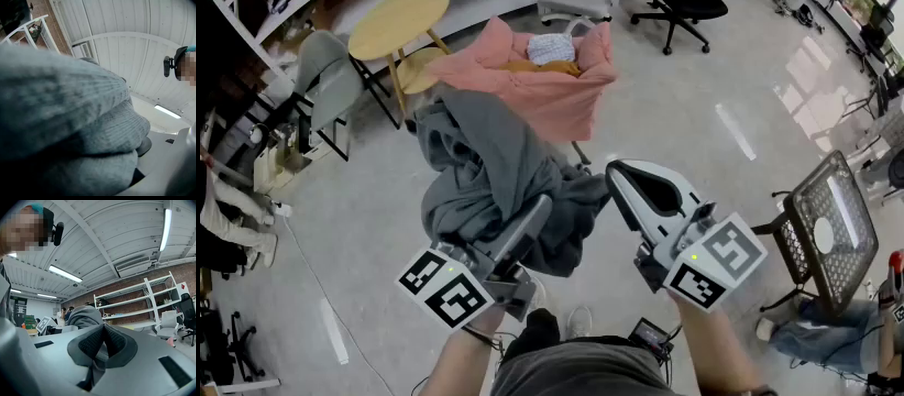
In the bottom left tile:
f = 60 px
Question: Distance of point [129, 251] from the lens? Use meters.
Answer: 1.41 m

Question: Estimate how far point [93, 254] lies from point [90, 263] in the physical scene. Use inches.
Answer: 15 in

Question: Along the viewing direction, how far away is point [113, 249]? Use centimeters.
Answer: 138 cm

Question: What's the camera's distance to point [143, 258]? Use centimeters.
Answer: 138 cm

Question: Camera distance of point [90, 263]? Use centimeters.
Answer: 187 cm

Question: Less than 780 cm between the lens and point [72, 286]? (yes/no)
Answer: yes

